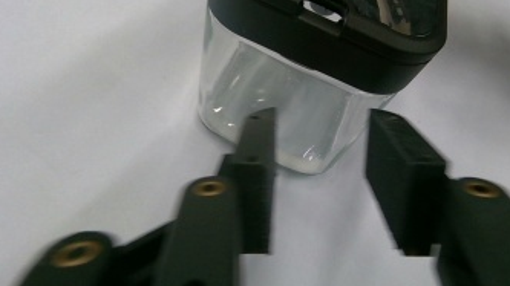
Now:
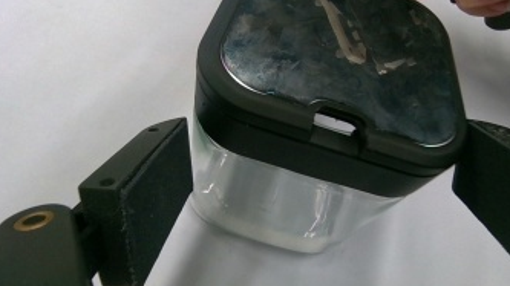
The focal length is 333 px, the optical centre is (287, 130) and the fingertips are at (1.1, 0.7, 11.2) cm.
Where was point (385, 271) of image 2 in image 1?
[370, 203]
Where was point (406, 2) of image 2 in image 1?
out of view
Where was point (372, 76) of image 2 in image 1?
out of view
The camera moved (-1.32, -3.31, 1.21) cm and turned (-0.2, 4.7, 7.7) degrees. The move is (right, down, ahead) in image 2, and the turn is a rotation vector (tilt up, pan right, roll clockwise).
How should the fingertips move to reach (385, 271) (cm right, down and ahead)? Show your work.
Same point in image 1: (370, 203)
Lens distortion: small
Corrected for the turn = (370, 203) rotated by (0.2, -4.7, -7.7) degrees = (350, 191)
Shift in y = 191 - 271 = -80 px
Pixels from centre = 191 - 130 = 61 px
Depth = (focal length × move down - pixels from centre × move ahead) / shift = (333 × (-3.31) - 61 × 1.21) / (-80) = (-1102.23 - 73.81) / (-80) = -1176.04 / (-80) = 14.7 cm
Right of the camera = (x - centre x) × depth / focal length = (385 - 287) × 14.7 / 333 = 4.3 cm
Down from the camera = (y - centre y) × depth / focal length = (271 - 130) × 14.7 / 333 = 6.2 cm
From the fingertips = (right, down, depth) - fingertips = (4.3, 6.2, 14.7) - (1.1, 0.7, 11.2) = (3.2, 5.5, 3.5) cm
Is that point where the fingertips would close? no
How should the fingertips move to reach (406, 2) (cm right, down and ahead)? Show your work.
Same point in image 1: out of view, so can't triangulate
Depth by eye ≈ 11.1 cm
Right of the camera = (x - centre x) × depth / focal length = (406 - 287) × 11.1 / 333 = 4.0 cm
Down from the camera = (y - centre y) × depth / focal length = (2 - 130) × 11.1 / 333 = -4.3 cm
From the fingertips = (right, down, depth) - fingertips = (4.0, -4.3, 11.1) - (1.1, 0.7, 11.2) = (2.9, -5.0, -0.1) cm
Is that point where the fingertips would close? no
